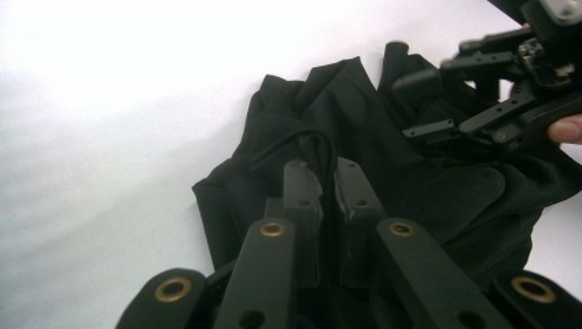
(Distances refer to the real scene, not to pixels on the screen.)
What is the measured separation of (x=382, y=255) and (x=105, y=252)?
0.493ft

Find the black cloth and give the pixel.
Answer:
(412,191)

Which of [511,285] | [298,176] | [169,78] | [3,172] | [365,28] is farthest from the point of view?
[365,28]

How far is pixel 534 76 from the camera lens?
0.638 ft

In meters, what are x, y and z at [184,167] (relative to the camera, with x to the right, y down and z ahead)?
(-0.069, 0.002, 0.192)

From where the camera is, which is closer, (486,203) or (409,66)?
(486,203)

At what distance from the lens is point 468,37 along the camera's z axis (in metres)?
0.382

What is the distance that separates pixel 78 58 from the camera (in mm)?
213

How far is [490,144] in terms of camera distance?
20.7 cm

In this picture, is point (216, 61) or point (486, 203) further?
point (216, 61)

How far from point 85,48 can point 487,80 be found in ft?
1.018

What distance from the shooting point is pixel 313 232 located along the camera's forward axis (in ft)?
0.262

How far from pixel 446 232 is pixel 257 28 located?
237 mm

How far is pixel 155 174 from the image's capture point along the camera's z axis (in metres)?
0.185

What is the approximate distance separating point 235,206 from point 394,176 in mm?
112

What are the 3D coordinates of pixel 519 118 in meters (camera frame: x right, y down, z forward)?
(0.149, -0.030, 0.193)

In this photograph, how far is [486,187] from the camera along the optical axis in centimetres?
19.6

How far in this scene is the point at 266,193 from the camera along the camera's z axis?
169mm
